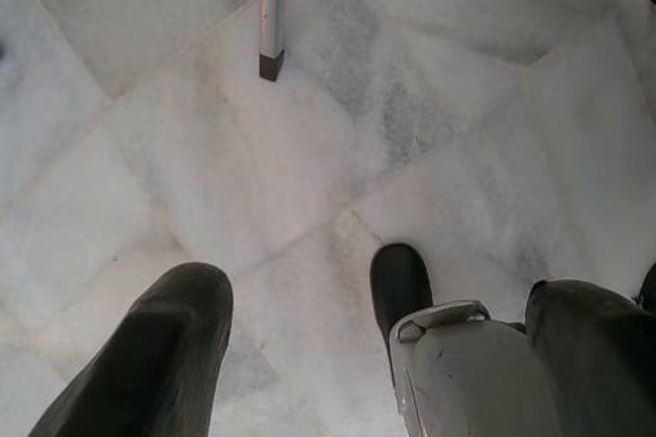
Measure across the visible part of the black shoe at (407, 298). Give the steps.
Physical size ~ 7.0 cm
Endpoints: (373, 305), (431, 294)
Apparent size = sqrt((431 - 373)**2 + (305 - 294)**2) = 59 px
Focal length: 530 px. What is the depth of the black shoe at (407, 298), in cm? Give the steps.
Distance from the camera = focal length * physical size / apparent size = 530 * 7.0 / 59 = 62.9 cm
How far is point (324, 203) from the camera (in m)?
0.65
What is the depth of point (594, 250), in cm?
63.1
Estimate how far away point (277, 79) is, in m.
0.64
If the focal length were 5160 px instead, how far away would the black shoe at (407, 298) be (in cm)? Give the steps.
Distance from the camera = focal length * physical size / apparent size = 5160 * 7.0 / 59 = 612.2 cm
